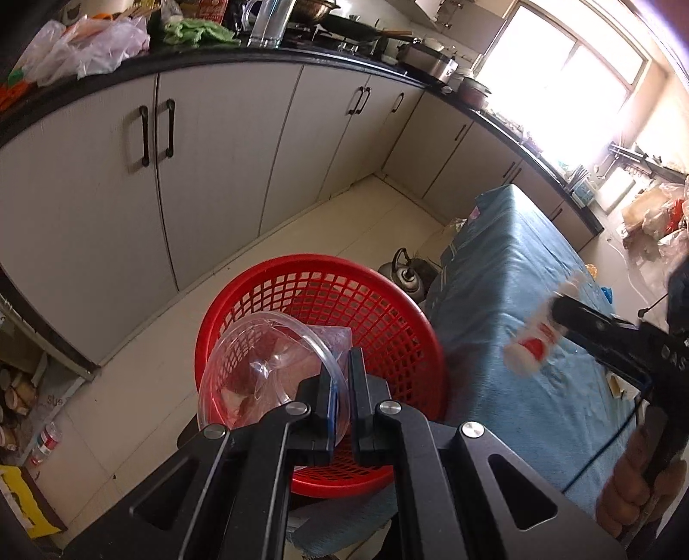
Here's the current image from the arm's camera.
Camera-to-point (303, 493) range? 12.9 cm
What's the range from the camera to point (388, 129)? 128.8 cm
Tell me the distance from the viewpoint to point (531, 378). 17.0 cm
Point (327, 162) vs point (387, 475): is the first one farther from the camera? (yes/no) yes
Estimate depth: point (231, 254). 92.3 cm
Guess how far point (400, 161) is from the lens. 160.9 cm
